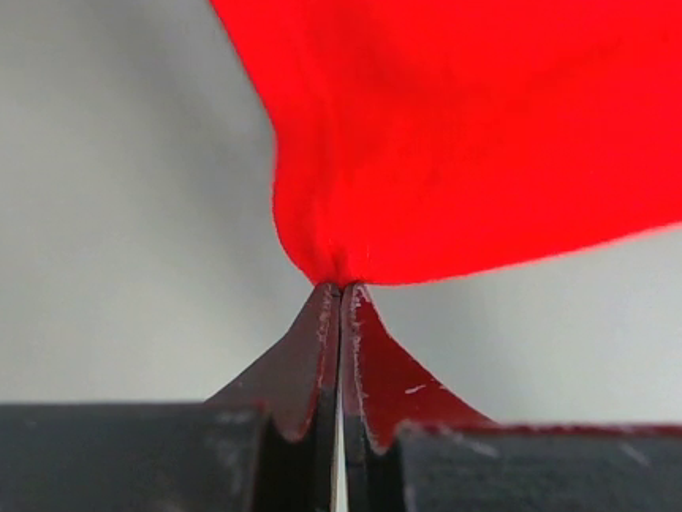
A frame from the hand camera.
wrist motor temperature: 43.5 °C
Query: Of the spot at pixel (451, 192) and the spot at pixel (192, 210), which is a longer way from the camera?
Result: The spot at pixel (192, 210)
Query: How much more distant than the spot at pixel (644, 60) is the spot at pixel (10, 212)?
Result: 6.2 cm
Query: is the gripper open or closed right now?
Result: closed, fingertips together
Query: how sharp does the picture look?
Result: a bit soft and blurry
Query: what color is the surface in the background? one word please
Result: gray
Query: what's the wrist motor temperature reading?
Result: 43.5 °C
